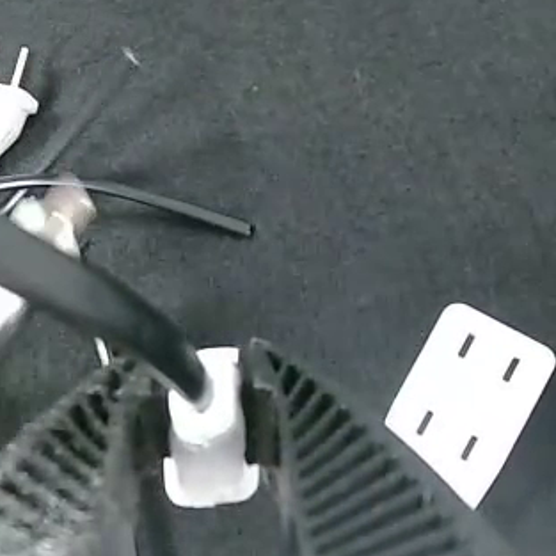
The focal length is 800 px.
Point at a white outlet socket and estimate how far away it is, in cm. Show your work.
Pixel: (475, 384)
Opposite edges: (410, 373), (520, 432)
Size in pixels = sqrt((520 - 410)**2 + (432 - 373)**2) = 125 px
Real size ~ 2.8 cm
Distance from the camera = focal length * real size / size in pixels = 800 * 2.8 / 125 = 17.9 cm
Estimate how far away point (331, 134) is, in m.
0.24
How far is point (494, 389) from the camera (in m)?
0.19
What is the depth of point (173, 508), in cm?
21.7
